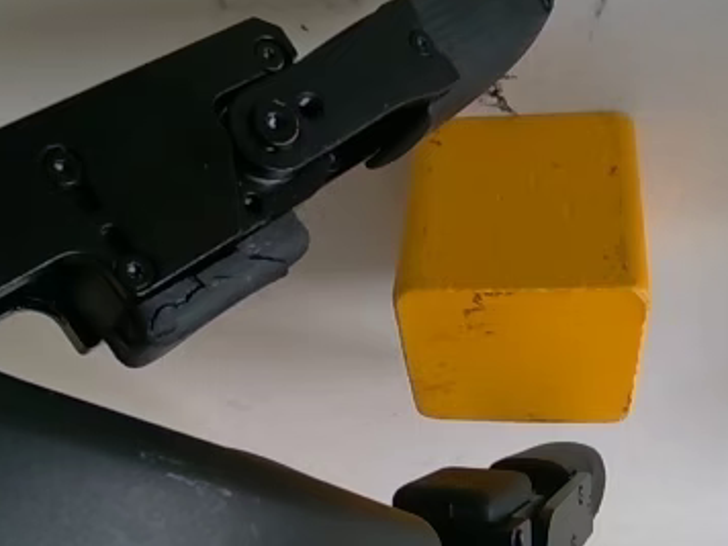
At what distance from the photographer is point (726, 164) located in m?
0.165

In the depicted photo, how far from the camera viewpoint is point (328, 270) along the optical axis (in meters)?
0.208

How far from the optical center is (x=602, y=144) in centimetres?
15.5

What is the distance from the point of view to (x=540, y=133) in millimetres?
160

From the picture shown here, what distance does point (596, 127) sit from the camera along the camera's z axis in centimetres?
15.8

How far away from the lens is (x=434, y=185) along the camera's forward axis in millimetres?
156

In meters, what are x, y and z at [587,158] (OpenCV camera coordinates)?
(0.042, -0.022, 0.153)

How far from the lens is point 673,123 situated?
16.1cm

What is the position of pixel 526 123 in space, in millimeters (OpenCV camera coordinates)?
(33, -30, 163)

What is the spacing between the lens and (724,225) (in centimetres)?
17.7

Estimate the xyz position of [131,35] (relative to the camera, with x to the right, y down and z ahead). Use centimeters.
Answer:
(-4.8, -4.8, 16.8)

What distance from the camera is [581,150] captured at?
0.155 meters
